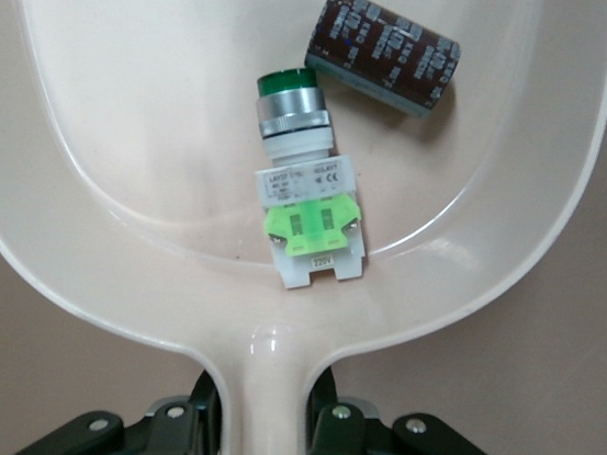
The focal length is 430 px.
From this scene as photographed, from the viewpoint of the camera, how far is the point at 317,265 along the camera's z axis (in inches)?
7.83

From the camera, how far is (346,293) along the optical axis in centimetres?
19.2

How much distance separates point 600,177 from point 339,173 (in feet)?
0.515

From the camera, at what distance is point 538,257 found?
0.153 meters

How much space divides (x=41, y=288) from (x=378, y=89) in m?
0.157

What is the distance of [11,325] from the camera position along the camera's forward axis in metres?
0.271

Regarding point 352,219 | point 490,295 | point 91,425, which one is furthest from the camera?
point 352,219

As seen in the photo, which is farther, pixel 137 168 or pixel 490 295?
pixel 137 168

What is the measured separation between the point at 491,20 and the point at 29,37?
21.4 cm

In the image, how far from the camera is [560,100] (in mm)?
173

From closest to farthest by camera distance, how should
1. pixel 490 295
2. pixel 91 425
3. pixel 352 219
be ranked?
pixel 91 425
pixel 490 295
pixel 352 219

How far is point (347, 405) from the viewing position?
4.74 inches

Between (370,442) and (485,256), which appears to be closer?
(370,442)

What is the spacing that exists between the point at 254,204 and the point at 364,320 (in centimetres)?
8.1

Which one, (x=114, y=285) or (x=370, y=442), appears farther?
(x=114, y=285)

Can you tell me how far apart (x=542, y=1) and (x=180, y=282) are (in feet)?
0.655

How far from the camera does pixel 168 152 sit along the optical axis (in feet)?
0.689

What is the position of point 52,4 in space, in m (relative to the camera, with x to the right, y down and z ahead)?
(-0.118, -0.105, 0.198)

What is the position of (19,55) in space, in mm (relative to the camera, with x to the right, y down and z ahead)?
(-128, -77, 188)

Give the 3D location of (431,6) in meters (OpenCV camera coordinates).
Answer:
(0.061, -0.105, 0.203)

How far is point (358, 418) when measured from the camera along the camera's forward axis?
115mm

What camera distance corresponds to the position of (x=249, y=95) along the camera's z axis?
209mm

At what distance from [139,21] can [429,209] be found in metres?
0.167
